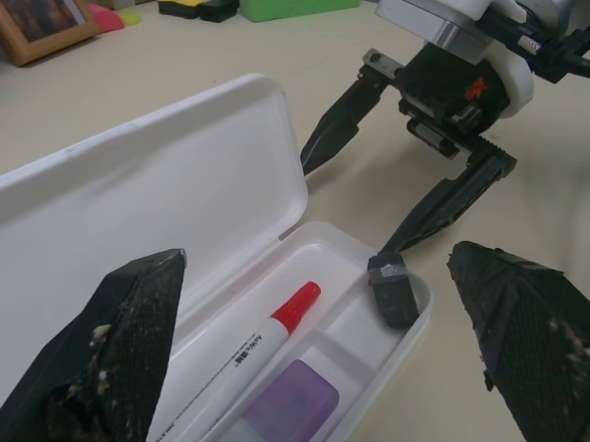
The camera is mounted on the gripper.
Query: Where along the depth axis is point (147, 392), counting from the camera? Roughly is fine.
Result: 0.07 m
Query: Say the depth of point (285, 346). Roughly is fine.
Result: 0.21 m
Query: Which is nearer in depth, point (7, 355) or point (479, 164)?
Result: point (7, 355)
Query: Could you tell me how far apart point (147, 392) and point (285, 346) really are? Roughly is fine.
Result: 0.14 m
